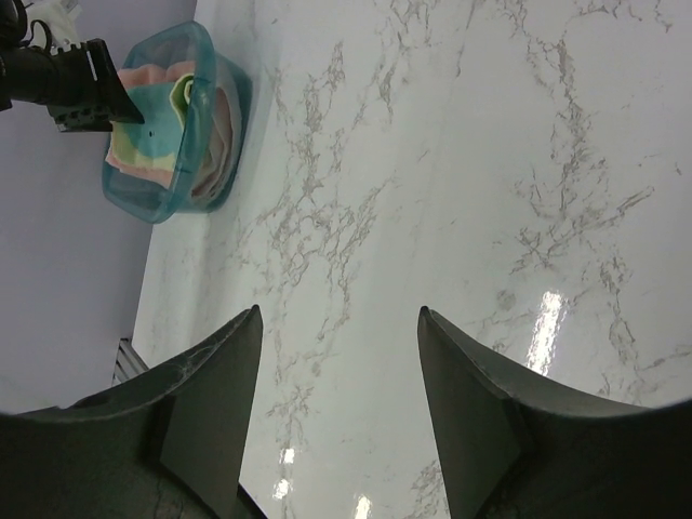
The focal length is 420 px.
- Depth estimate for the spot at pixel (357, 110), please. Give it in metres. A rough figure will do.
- 0.39 m
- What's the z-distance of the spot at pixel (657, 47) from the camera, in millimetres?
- 222 mm
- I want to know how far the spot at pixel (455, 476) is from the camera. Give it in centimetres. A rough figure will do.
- 10 cm
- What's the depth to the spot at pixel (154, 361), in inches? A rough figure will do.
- 27 in
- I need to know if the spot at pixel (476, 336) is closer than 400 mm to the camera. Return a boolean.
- true
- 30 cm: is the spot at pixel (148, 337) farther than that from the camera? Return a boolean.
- true
